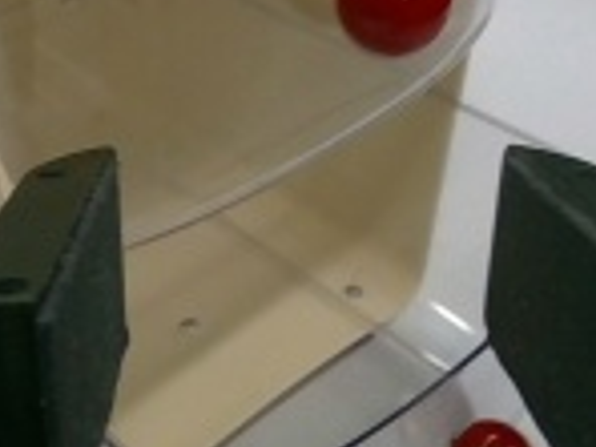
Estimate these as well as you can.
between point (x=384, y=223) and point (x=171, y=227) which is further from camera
point (x=384, y=223)

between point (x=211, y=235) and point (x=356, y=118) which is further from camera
point (x=211, y=235)

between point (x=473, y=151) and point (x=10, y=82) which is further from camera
point (x=473, y=151)

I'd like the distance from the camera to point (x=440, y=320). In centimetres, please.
27 centimetres

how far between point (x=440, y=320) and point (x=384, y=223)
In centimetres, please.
5 centimetres

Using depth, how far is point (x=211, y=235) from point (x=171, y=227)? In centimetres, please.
13 centimetres

